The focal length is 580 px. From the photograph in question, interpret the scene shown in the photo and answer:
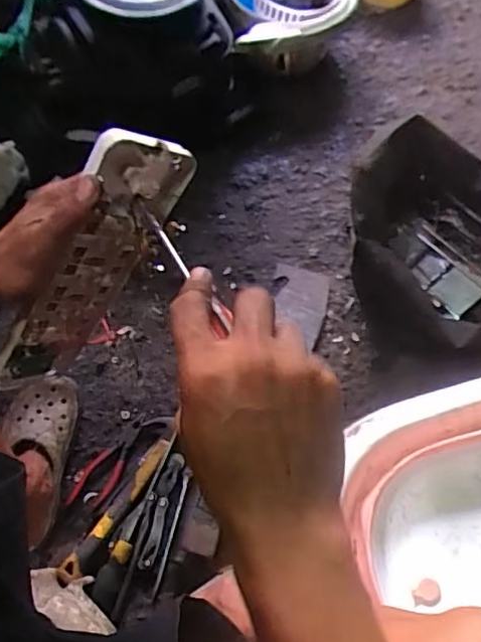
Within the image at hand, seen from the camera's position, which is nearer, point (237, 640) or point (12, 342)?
point (12, 342)

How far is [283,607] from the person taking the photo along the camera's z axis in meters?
0.25

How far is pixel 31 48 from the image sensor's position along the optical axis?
1.00m

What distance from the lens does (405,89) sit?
1180 millimetres

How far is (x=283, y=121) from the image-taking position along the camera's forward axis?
1181 mm

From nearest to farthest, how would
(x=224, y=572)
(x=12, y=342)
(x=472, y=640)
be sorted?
(x=472, y=640) < (x=12, y=342) < (x=224, y=572)

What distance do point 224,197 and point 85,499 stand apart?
57.8 cm

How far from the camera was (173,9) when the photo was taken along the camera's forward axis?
2.979ft

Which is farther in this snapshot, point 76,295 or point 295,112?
point 295,112

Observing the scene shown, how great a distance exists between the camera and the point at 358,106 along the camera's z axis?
1184mm

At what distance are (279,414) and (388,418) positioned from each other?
0.58 metres

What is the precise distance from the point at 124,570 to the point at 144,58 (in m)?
0.80

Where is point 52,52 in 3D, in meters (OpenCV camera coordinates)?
(-0.331, -0.470, 1.041)

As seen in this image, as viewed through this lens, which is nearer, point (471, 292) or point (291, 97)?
point (471, 292)

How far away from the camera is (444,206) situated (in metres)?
0.94

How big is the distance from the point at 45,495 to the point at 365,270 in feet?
1.91

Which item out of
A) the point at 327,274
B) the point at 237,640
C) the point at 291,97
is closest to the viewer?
the point at 237,640

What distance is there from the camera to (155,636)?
50.4 cm

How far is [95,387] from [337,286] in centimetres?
45.0

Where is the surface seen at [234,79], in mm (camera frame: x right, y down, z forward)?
(-11, -450, 1118)

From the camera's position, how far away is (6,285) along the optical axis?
416 millimetres

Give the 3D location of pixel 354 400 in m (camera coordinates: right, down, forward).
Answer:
(0.186, 0.132, 0.949)

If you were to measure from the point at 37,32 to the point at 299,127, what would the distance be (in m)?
0.50
